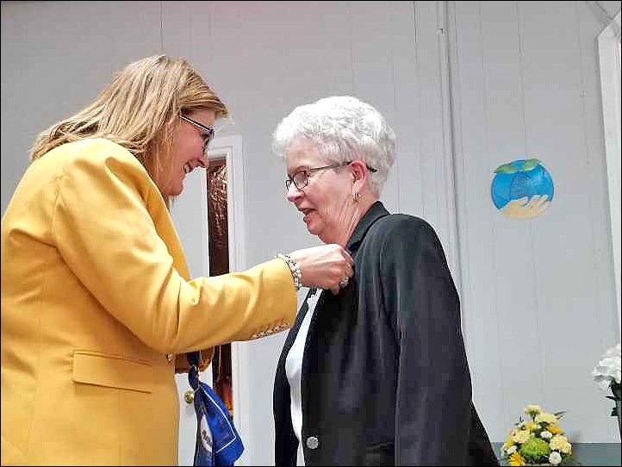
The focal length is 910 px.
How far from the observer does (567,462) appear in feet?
5.32

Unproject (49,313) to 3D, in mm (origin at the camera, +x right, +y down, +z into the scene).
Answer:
(-348, 106, 1217)

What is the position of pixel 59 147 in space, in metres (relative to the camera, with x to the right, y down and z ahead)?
(-0.35, -0.12, 1.25)

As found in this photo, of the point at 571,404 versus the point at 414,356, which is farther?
the point at 571,404

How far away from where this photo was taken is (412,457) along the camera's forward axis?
1328mm

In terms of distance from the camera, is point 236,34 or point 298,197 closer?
point 298,197

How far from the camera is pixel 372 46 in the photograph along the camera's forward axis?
235cm

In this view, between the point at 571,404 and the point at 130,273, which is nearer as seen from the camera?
the point at 130,273

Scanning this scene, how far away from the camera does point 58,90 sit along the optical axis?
2971 millimetres

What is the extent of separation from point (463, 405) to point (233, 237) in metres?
0.59

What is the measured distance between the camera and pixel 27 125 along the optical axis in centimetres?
338

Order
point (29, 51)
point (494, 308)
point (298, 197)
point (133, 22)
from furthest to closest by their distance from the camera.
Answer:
1. point (29, 51)
2. point (133, 22)
3. point (494, 308)
4. point (298, 197)

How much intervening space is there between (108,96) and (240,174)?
17.8 inches

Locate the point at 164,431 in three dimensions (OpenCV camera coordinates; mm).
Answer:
(-204, 277, 1277)

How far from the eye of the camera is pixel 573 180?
6.44ft

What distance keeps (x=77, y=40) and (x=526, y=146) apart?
1.56 meters

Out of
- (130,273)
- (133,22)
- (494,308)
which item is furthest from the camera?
(133,22)

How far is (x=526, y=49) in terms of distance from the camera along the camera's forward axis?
215 centimetres

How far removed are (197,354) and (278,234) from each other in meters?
0.45

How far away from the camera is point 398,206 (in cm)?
187

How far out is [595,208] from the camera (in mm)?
1855

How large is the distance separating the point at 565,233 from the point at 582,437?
1.60 ft

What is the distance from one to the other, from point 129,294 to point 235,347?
0.72 metres
